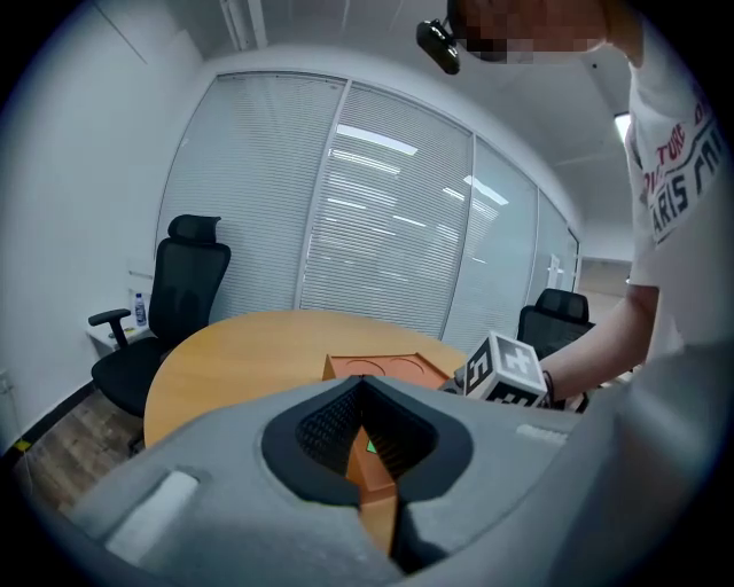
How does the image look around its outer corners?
Dark and rounded off
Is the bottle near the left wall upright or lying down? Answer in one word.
Upright
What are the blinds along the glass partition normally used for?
They are used to block light and give privacy.
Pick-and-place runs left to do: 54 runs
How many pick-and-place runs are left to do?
There are 54 runs left to do.
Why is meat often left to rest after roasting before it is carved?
Resting helps the meat hold on to its juices when it is cut.
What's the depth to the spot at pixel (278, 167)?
Roughly 85.3 centimeters.
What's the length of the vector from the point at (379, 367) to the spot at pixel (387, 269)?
Roughly 81.7 centimeters.
